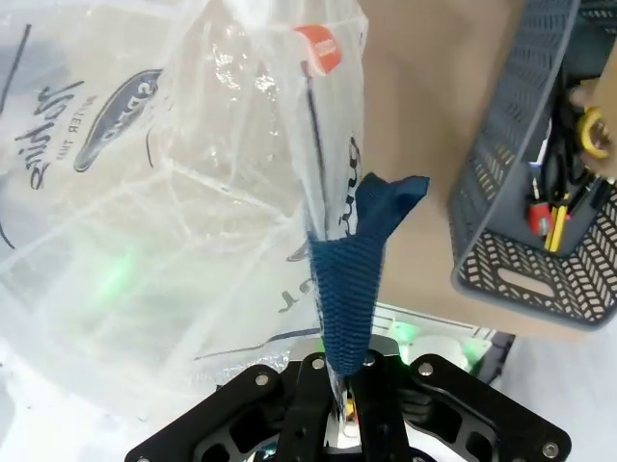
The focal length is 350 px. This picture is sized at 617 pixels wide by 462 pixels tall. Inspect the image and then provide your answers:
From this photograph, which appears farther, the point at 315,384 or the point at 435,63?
the point at 435,63

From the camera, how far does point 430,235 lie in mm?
402

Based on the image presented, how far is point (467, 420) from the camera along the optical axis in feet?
0.259

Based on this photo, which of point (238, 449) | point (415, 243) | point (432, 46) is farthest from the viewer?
point (415, 243)

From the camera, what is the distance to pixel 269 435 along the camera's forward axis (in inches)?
3.92

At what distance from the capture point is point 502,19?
260 millimetres

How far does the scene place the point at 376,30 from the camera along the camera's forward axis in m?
0.304

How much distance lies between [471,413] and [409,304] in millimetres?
400

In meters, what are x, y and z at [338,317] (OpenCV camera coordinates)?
(0.010, 0.022, 0.097)

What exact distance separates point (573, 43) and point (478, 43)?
11.4 cm

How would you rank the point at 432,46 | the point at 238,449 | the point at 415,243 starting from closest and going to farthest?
the point at 238,449 < the point at 432,46 < the point at 415,243

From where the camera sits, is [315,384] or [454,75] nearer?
[315,384]

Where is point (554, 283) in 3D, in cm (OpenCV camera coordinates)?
(30.1, 5.2, 34.5)

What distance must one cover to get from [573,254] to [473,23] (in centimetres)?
30.8

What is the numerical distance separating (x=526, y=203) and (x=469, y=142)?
0.104m

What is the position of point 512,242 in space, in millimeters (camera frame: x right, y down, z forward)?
(257, 2, 383)

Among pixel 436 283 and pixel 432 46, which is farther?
pixel 436 283

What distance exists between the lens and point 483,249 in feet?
1.195

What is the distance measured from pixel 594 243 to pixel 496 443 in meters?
0.404

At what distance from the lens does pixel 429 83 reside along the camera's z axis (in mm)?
318

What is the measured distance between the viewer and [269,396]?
0.094 metres

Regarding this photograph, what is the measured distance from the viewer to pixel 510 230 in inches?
14.66

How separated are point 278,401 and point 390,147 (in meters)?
0.323
